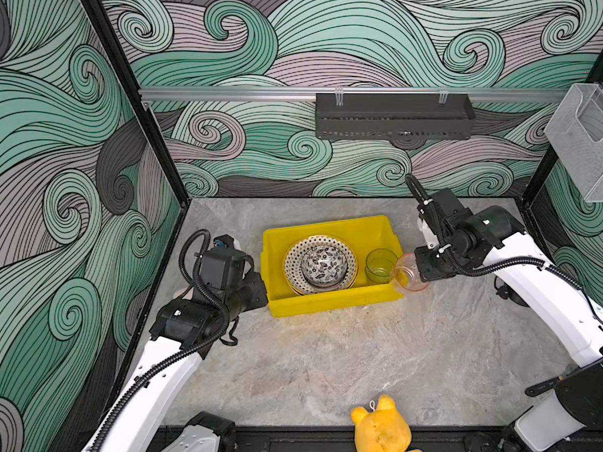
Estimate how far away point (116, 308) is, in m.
0.915
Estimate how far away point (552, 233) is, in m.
1.143
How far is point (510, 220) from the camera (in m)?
0.534
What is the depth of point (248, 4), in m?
0.819
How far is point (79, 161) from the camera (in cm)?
78.5
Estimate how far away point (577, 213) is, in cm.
103.0
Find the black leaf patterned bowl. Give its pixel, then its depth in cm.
(323, 266), 96.1 cm
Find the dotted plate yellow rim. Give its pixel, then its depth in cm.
(315, 264), 95.9 cm
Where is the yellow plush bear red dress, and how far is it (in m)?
(383, 436), 0.703 m
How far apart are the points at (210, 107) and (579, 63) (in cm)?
98.6
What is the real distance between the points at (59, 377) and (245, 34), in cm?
85.2
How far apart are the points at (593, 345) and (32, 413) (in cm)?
91.8
